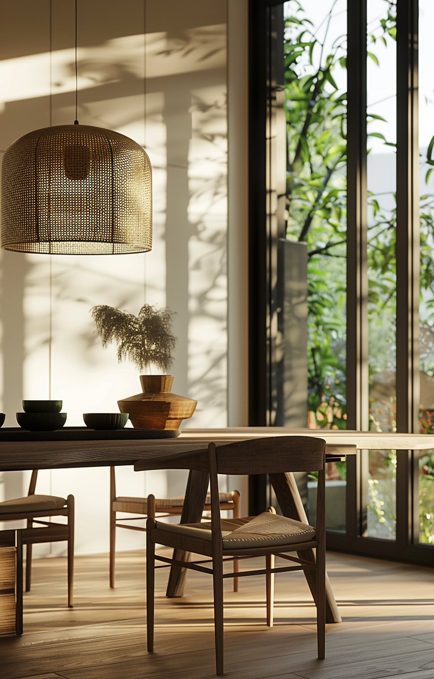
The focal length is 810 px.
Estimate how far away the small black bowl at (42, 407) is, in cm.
325.0
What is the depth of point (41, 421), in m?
3.133
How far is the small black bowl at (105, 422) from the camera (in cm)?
323.0
